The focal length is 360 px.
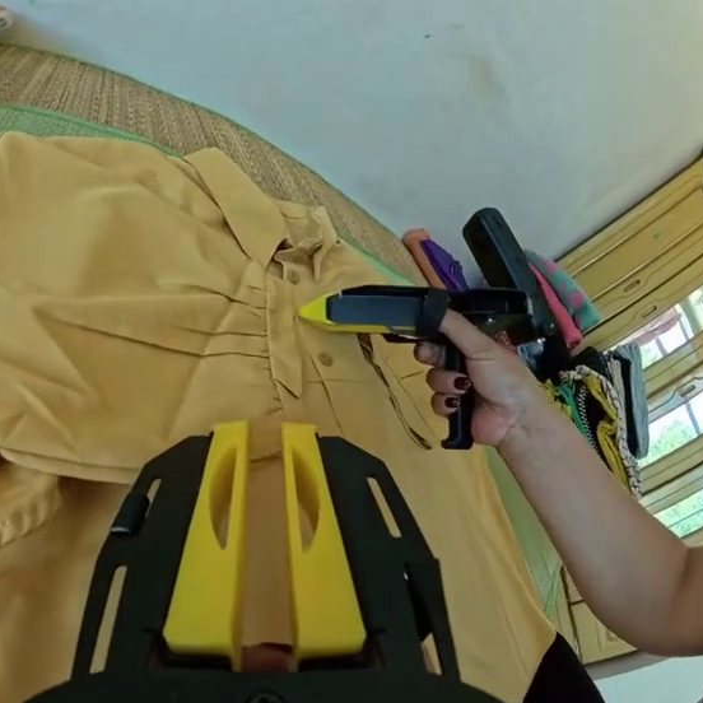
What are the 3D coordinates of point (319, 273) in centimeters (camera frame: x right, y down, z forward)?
(-4.0, -10.4, 47.4)

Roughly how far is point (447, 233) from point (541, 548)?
1200mm

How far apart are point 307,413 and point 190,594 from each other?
260mm

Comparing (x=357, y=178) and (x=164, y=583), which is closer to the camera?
(x=164, y=583)

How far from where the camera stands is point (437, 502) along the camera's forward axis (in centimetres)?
42.1

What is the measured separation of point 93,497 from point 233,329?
0.187m

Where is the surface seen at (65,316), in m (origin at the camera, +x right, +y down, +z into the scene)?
(-0.163, -0.030, 0.167)

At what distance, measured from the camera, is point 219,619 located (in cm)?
5.1

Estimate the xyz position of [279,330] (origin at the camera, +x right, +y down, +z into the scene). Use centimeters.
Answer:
(-7.0, -2.2, 34.9)

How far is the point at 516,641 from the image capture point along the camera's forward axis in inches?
15.80

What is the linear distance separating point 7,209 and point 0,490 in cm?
21.2

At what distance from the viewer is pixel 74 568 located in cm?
10.8

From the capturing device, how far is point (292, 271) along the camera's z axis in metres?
0.439

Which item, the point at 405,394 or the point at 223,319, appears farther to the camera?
the point at 405,394

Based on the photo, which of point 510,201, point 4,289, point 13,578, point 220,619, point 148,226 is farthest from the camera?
point 510,201

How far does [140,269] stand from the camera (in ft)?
0.812

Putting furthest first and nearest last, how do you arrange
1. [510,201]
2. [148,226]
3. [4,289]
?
[510,201] > [148,226] > [4,289]

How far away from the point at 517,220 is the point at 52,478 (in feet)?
6.149

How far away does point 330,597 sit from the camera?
6.0 cm

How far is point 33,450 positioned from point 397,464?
1.160 ft

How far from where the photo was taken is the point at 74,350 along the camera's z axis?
0.531 feet

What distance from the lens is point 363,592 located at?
0.063 m

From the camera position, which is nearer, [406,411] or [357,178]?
[406,411]
